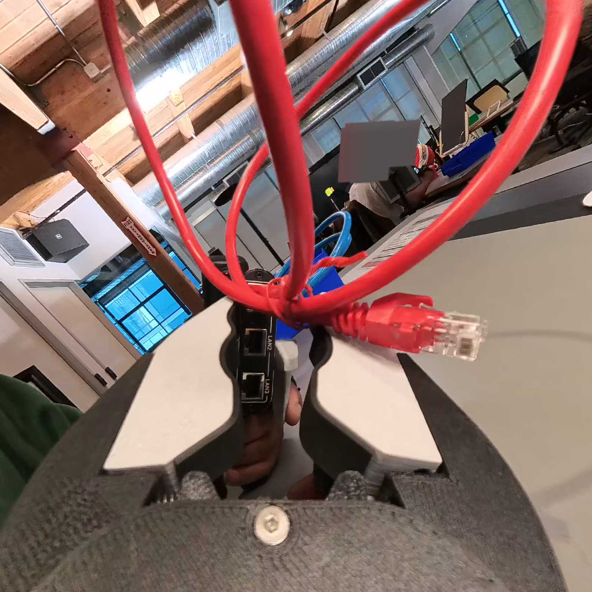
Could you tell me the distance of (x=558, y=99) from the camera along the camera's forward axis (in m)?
3.25

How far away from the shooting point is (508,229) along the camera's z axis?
0.37 meters

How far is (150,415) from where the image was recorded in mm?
69

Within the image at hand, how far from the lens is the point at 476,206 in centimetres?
7.4

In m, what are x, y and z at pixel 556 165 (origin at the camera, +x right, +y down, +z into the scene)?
(0.354, -0.176, 0.450)

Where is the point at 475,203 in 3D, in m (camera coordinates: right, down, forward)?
(0.041, -0.021, 0.073)

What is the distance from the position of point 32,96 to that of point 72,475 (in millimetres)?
3824

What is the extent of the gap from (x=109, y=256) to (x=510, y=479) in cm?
495.9

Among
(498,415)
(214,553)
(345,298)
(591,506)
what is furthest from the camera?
(498,415)

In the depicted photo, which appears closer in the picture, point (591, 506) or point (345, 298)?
point (345, 298)

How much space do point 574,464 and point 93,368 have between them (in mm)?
3679

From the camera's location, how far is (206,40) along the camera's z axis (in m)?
2.41

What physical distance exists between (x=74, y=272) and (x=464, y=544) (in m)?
5.12

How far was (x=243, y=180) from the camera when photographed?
148 millimetres

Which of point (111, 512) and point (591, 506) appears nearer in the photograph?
point (111, 512)

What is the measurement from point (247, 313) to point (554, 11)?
5.19 inches

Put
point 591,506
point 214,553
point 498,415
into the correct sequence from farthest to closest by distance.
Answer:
point 498,415, point 591,506, point 214,553

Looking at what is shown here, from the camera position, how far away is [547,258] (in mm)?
268

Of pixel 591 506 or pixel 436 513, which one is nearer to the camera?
pixel 436 513

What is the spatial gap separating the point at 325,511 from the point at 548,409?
0.524 ft

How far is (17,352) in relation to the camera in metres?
2.33

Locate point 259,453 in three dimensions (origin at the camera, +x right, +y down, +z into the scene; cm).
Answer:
(-3.1, 12.7, 22.8)

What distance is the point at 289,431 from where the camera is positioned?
28.2cm
